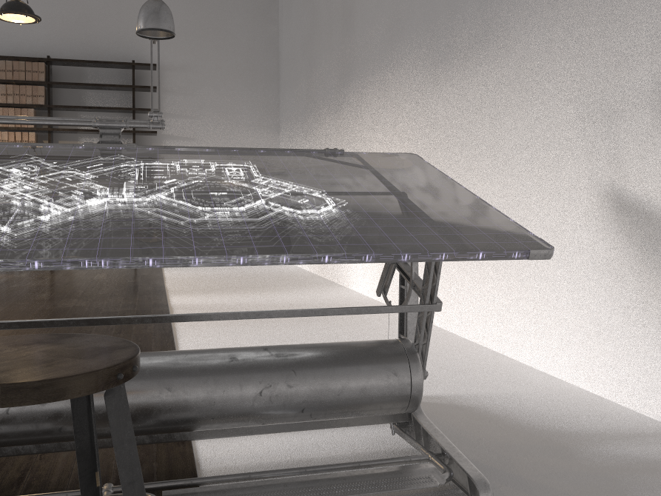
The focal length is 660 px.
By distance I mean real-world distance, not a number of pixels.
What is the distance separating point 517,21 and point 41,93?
633 cm

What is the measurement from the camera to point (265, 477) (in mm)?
1645

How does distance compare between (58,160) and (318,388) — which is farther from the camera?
(58,160)

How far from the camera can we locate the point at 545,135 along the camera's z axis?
2843 millimetres

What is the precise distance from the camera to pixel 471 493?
1646mm

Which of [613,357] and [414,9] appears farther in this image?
[414,9]

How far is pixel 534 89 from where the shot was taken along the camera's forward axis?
9.56 ft

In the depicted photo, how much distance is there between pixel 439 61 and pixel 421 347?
254 cm

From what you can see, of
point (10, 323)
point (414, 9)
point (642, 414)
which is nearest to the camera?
point (10, 323)

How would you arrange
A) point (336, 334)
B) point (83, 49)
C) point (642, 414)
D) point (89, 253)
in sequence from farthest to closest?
point (83, 49)
point (336, 334)
point (642, 414)
point (89, 253)

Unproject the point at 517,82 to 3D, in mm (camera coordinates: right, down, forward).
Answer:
(869, -772, 3048)

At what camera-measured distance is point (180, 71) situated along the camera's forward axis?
326 inches

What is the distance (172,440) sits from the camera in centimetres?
180

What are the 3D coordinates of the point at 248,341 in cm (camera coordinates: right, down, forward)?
(-44, 50, 350)

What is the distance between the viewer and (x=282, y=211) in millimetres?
1638

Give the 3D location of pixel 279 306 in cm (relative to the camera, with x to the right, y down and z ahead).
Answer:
(-37, 42, 471)

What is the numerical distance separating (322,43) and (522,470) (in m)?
5.33

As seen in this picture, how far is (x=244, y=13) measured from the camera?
843cm

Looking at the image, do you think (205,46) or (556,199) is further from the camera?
(205,46)

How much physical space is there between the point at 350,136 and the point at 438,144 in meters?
1.79

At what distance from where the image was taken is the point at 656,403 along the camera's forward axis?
226cm

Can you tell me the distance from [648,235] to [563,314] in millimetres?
586

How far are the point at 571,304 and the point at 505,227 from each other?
1.19 m
